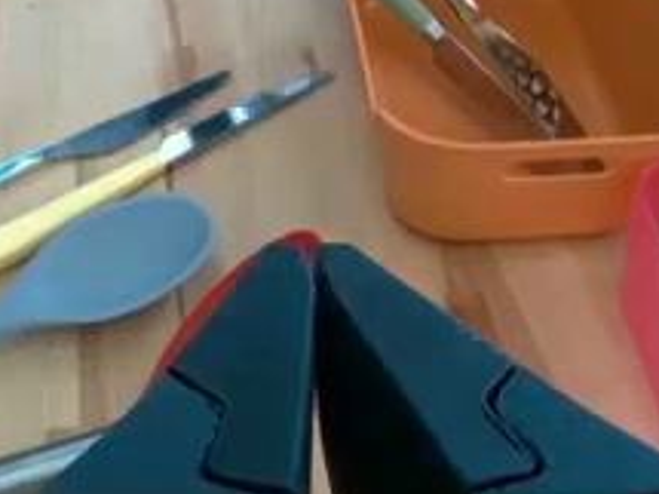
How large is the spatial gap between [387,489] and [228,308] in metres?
0.02

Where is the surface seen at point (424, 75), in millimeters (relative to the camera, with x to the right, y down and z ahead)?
(49, -90, 520)

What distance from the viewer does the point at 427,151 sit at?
15.78 inches

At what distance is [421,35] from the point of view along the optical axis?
0.48m

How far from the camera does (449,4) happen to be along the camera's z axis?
0.52m

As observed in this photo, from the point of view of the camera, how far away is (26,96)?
51.1cm

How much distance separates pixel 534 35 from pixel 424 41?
0.292 feet

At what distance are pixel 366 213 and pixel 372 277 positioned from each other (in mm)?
376

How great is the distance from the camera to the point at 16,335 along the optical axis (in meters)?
0.42

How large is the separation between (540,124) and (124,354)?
0.721 feet

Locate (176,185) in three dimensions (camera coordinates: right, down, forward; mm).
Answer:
(-74, -30, 478)

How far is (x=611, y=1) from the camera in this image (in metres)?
0.51

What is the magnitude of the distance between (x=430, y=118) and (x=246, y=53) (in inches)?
4.27

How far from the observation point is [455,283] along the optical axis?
0.45 metres

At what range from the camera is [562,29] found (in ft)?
1.80

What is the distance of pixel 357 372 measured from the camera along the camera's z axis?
3.45 inches

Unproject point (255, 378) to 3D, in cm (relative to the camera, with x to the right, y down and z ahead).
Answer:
(-0.6, 1.0, 7.6)

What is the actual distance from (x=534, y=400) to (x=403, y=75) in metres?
0.46
